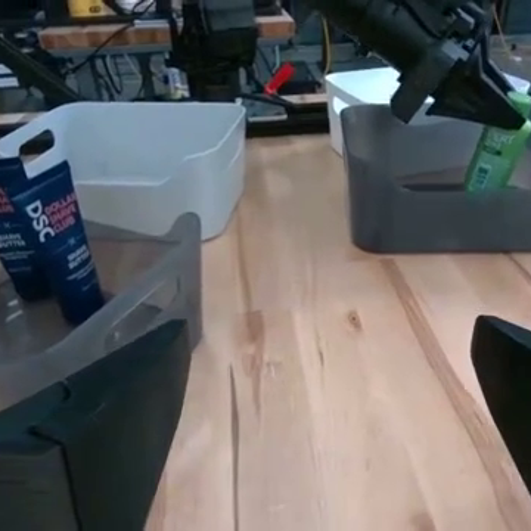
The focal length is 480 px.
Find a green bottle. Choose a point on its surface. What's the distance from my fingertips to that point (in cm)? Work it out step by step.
Where the fingertips would meet: pixel (343, 343), depth ~ 10.9 cm
Green bottle: pixel (500, 148), depth ~ 40.6 cm
Forward = object depth - fingertip depth = 40.6 - 10.9 = 29.7 cm
Right of the fingertips ~ 16.3 cm
Down from the fingertips ~ -11.5 cm
Straight-line distance = sqrt(forward**2 + right**2 + down**2) = sqrt(29.7**2 + 16.3**2 + (-11.5)**2) = 35.8 cm
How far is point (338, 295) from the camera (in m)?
0.346
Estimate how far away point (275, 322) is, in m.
0.325
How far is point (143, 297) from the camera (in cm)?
23.5
